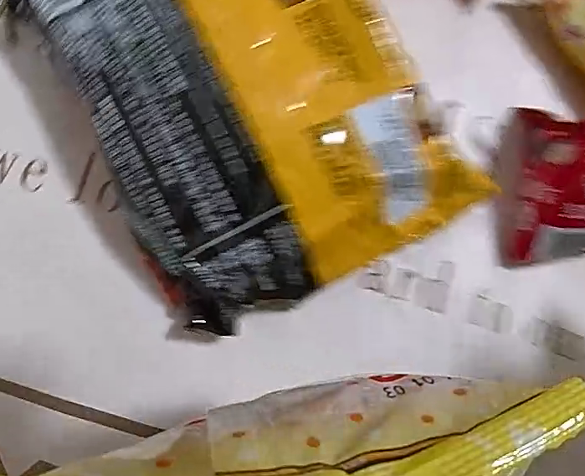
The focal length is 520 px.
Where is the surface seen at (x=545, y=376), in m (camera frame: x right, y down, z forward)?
(0.106, 0.054, 0.189)

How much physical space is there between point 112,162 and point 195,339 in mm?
65

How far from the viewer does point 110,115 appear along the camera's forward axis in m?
0.154

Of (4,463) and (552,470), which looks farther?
(552,470)

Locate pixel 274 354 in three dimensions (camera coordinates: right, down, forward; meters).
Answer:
(-0.006, 0.039, 0.171)

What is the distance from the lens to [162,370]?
0.539 ft

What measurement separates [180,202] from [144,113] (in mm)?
31

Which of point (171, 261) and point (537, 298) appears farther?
point (537, 298)

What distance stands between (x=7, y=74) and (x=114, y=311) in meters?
0.101

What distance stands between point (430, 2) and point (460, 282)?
11.9 centimetres

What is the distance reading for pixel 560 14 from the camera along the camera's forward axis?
205 mm

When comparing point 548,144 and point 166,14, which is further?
point 548,144

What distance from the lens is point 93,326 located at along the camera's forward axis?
0.162 meters

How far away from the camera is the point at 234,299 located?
165 millimetres

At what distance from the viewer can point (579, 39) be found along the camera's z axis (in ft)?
0.668

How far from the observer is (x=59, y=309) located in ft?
0.526

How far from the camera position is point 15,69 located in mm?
167

